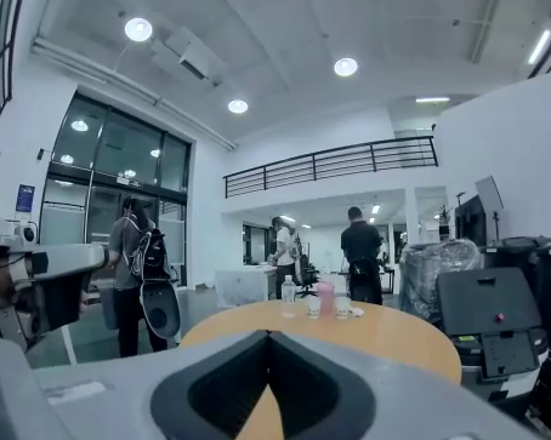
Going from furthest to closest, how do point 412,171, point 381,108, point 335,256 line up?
point 335,256 → point 381,108 → point 412,171

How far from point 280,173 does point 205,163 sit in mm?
2324

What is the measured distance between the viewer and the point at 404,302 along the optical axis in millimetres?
1247

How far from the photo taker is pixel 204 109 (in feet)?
16.90

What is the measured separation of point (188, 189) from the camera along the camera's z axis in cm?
496.9

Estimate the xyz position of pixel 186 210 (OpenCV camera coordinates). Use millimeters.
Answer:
(-2549, -309, 4946)

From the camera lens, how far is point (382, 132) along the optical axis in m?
4.34

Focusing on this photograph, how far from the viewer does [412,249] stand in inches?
51.14

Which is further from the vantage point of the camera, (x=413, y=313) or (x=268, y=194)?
(x=268, y=194)

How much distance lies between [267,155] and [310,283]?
3954 mm

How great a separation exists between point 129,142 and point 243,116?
3650 millimetres

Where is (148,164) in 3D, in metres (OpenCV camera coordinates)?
(-3.233, -1.498, 4.097)

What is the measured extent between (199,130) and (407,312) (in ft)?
20.35

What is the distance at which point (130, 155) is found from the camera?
3667mm

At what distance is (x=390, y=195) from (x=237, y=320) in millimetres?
4810

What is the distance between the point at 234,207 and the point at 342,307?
5192 mm

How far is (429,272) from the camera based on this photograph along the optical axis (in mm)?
1032

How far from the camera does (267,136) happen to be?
5732mm

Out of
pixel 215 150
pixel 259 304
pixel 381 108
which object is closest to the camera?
pixel 259 304

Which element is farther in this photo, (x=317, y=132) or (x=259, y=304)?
(x=317, y=132)

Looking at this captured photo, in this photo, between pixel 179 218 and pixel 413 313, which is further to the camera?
pixel 179 218

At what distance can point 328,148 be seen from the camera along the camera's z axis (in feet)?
15.92

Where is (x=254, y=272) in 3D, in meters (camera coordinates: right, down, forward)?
(-0.319, 0.783, 2.666)
